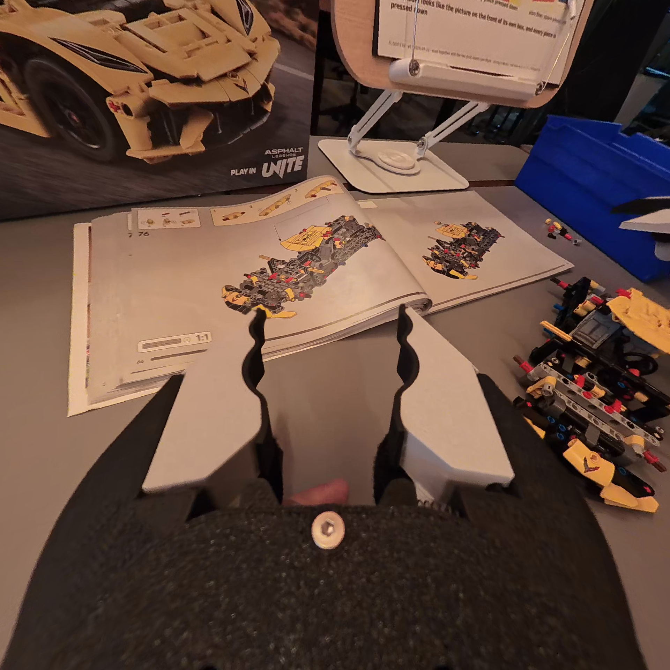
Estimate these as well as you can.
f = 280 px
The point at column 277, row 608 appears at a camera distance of 0.041 m.
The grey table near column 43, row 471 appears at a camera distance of 0.146 m.
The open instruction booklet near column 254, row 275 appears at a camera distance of 0.255 m.
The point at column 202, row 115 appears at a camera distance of 0.261 m.
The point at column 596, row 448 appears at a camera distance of 0.187 m.
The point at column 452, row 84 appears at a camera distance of 0.302 m.
